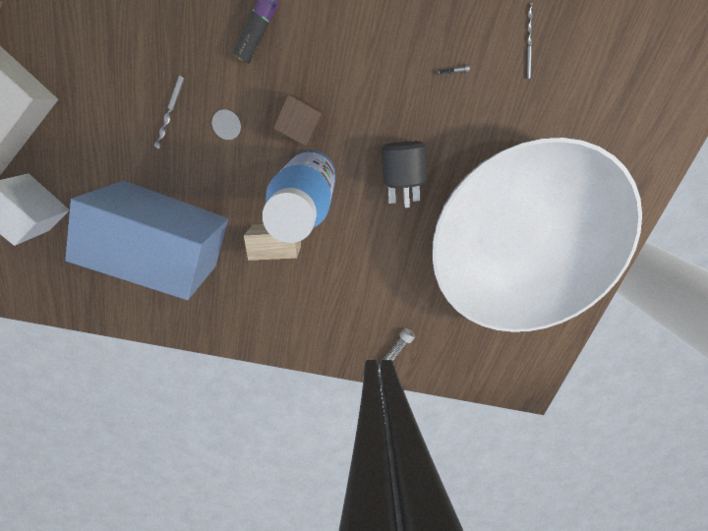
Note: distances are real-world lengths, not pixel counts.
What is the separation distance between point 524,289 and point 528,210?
80 mm

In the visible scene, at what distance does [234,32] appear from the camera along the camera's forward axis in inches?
11.63

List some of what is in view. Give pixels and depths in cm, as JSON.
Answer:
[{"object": "box", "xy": [145, 238], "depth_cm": 29.0}, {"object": "bottle", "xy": [294, 201], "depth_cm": 21.0}, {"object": "bowl", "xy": [537, 234], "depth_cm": 36.2}, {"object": "cube", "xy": [298, 119], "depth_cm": 29.5}, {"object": "plug", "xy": [404, 168], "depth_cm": 30.4}, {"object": "bolt", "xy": [454, 70], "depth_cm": 30.3}]

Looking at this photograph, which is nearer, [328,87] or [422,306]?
[328,87]

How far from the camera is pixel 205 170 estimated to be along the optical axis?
1.112ft

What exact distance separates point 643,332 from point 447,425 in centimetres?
87.3

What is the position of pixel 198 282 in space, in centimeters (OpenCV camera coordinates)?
(-13.7, 1.5, 32.7)

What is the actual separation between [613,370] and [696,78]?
1576 mm

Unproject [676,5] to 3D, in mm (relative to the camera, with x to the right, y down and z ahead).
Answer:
(252, -203, 290)

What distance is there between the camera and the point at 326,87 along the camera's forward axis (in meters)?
0.31

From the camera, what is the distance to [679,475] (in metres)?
1.80

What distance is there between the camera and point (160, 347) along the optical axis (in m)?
1.48

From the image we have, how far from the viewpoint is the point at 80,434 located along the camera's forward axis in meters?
1.67

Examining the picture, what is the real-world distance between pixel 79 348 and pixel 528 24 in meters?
1.79

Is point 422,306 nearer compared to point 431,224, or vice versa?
point 431,224

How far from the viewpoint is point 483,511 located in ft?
6.25

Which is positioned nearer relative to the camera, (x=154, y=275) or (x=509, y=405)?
(x=154, y=275)

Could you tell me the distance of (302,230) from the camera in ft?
0.71
